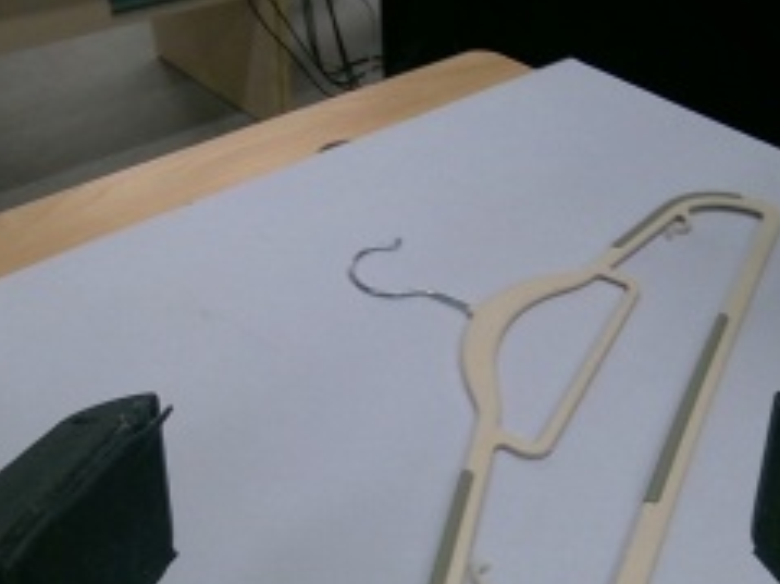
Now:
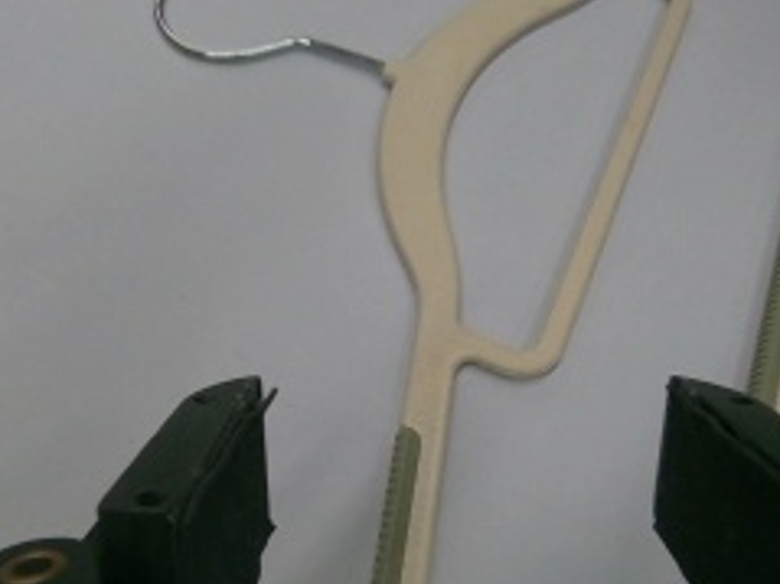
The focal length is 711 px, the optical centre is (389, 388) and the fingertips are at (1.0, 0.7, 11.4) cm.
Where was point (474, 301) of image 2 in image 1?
[508, 418]
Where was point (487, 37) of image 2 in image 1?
[527, 297]
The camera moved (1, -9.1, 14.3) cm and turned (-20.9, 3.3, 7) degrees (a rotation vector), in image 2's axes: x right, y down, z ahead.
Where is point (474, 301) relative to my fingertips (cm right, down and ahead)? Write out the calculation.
Match in image 1: (508, 418)
Lens distortion: small
Without the rotation = (508, 418) rotated by (20.9, -3.3, -7) degrees = (458, 138)
Shift in y = 138 - 301 = -163 px
Pixels from centre = 138 - 388 = -250 px
Depth = (focal length · move down - pixels from centre · move ahead) / shift = (711 · (-9.1) - (-250) · 14.3) / (-163) = (-6470.1 - (-3575)) / (-163) = -2895.1 / (-163) = 17.8 cm
Right of the camera = (x - centre x) · depth / focal length = (474 - 389) · 17.8 / 711 = 2.1 cm
Down from the camera = (y - centre y) · depth / focal length = (301 - 388) · 17.8 / 711 = -2.2 cm
Offset = (right, down, depth) - fingertips = (2.1, -2.2, 17.8) - (1.0, 0.7, 11.4) = (1.1, -2.9, 6.4) cm
Would the fingertips close on that exact spot? no
